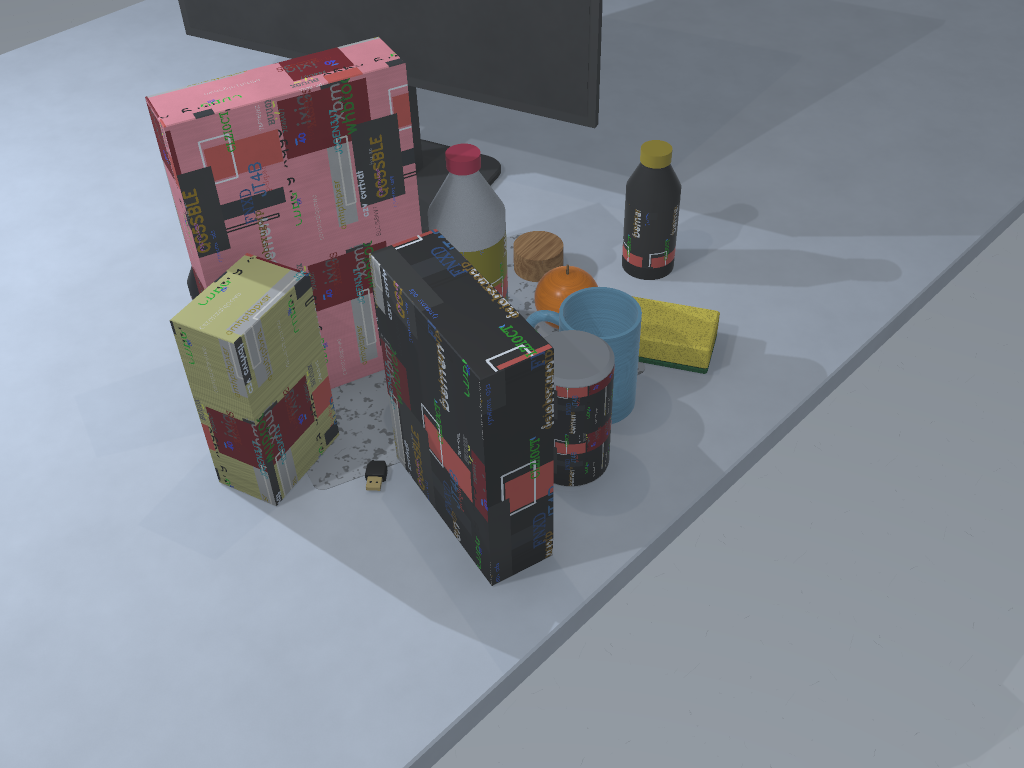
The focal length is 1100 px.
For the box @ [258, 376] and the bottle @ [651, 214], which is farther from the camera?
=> The bottle
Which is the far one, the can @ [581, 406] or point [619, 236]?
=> Point [619, 236]
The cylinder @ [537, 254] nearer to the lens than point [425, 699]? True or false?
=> False
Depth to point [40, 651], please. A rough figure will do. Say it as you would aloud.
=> Eight hundred twelve millimetres
